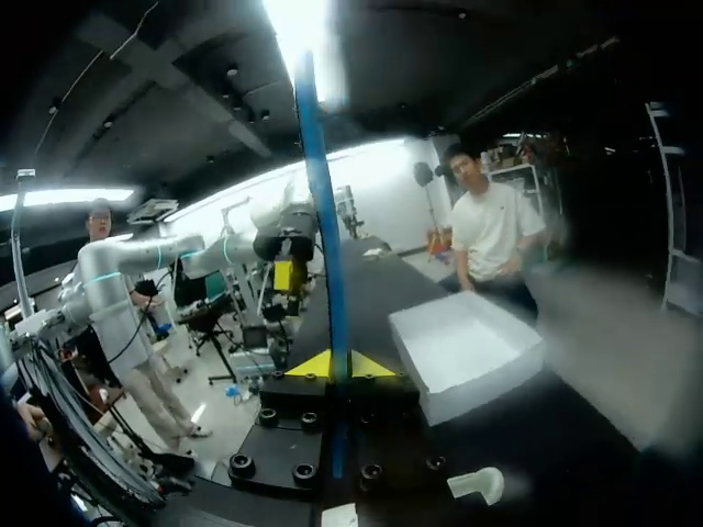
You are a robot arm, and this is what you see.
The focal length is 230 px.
Estimate how far from the lens point (409, 239) is. -> ~478.2 cm
Estimate, in the real 3D scene, the distance from the white shoebox at (467, 351) to the insole at (320, 198). -> ~62.3 cm
So which is further, the insole at (320, 198) or the white shoebox at (467, 351)? -> the white shoebox
Estimate depth: point (468, 187). -> ~113.8 cm
Tell me the distance between the camera and point (423, 399). -> ~38.7 cm
What is the distance between the camera and point (290, 288)? -> ~32.4 cm
Depth reading at point (287, 392)? -> ~7.0 cm
Which lies at a shorter distance from the camera: point (471, 267) or point (316, 176)? -> point (316, 176)
